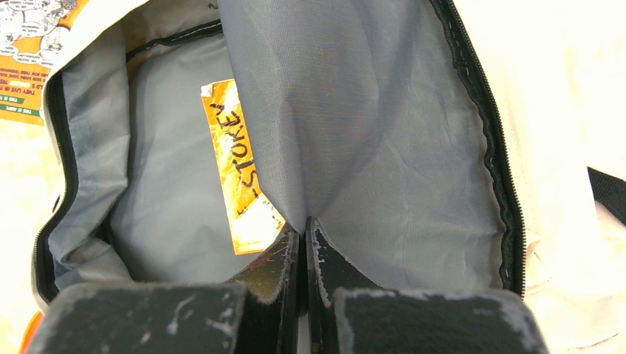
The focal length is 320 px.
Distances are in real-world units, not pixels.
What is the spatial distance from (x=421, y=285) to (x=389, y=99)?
144 mm

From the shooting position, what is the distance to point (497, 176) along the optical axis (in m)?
0.238

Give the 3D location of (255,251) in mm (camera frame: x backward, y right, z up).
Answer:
(-244, -45, -56)

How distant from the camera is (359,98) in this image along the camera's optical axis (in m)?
0.228

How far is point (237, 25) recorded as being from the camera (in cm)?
16.8

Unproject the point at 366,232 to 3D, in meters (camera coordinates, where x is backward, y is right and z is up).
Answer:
(-0.240, 0.040, -0.040)

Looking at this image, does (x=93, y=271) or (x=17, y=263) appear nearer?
(x=93, y=271)

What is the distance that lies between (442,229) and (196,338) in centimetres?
24.0

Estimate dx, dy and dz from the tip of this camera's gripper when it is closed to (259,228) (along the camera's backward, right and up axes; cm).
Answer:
(-9.2, -3.7, -1.7)

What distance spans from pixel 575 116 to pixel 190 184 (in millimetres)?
311

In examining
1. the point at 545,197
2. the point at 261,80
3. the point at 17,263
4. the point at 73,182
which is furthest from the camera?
the point at 17,263

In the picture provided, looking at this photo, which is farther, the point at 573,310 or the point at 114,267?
the point at 114,267

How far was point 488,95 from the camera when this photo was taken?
0.787 ft

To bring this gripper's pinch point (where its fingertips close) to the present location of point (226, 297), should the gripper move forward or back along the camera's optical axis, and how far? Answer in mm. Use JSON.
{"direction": "back", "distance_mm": 116}

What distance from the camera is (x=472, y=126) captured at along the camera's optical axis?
25.1 centimetres

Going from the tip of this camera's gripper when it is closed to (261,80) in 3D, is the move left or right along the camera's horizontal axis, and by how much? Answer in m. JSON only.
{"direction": "left", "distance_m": 0.022}

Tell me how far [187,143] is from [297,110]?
0.148m

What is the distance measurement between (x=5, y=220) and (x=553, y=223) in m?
0.492

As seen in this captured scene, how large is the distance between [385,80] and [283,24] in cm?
10.7

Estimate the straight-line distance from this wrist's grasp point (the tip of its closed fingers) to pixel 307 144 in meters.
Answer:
0.053

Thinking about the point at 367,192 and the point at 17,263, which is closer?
the point at 367,192

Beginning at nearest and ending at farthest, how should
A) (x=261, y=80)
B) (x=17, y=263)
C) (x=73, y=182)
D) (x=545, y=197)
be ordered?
1. (x=261, y=80)
2. (x=545, y=197)
3. (x=73, y=182)
4. (x=17, y=263)

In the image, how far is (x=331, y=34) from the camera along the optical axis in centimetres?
19.9

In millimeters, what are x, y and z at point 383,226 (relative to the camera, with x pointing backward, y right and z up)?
(-242, 53, -36)

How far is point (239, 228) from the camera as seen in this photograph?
24.2cm

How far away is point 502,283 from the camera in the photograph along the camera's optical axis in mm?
234

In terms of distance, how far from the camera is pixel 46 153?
1.054ft
